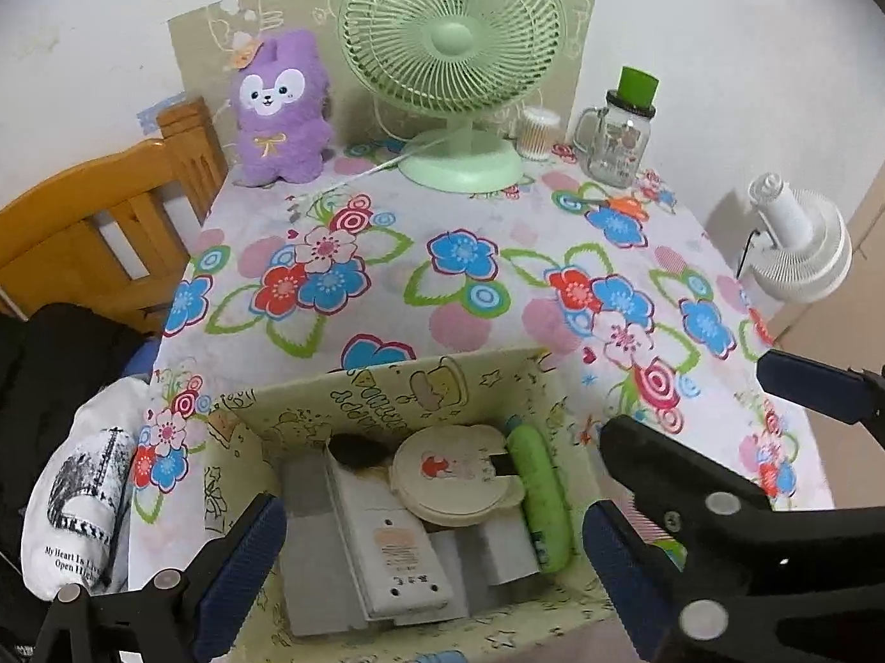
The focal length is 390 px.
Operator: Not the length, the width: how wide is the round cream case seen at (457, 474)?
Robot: Somewhere near 6.1 cm.
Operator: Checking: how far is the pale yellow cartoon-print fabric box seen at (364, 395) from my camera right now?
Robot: Maybe 21.5 cm.
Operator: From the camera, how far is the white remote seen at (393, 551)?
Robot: The camera is 19.0 cm from the white remote seen at (393, 551).
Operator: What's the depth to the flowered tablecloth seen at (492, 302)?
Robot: 35.8 cm from the camera.
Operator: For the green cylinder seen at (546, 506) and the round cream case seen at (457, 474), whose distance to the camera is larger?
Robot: The round cream case lies farther out.
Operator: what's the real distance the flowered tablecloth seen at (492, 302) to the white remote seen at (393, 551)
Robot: Around 24.8 cm.
